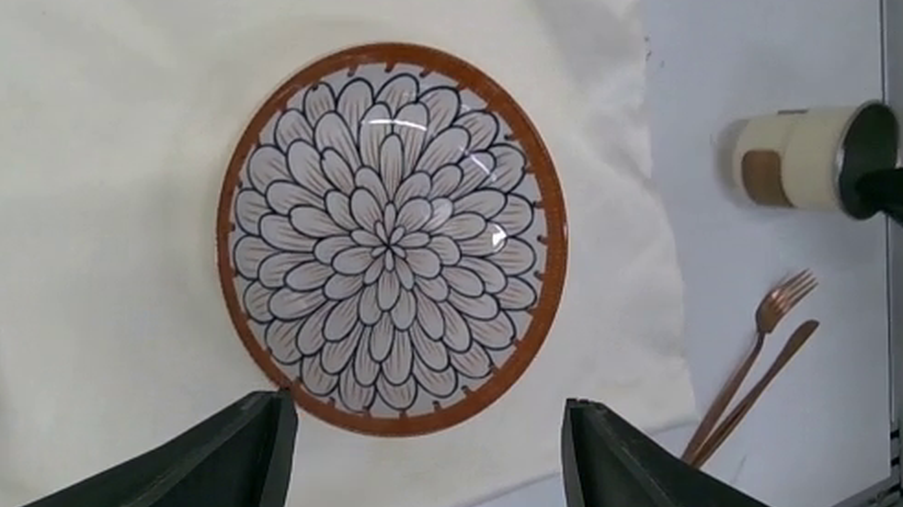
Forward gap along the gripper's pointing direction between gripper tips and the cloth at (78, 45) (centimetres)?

Roughly 22.1cm ahead of the tips.

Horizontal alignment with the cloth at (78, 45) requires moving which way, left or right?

Pretty sure it's left.

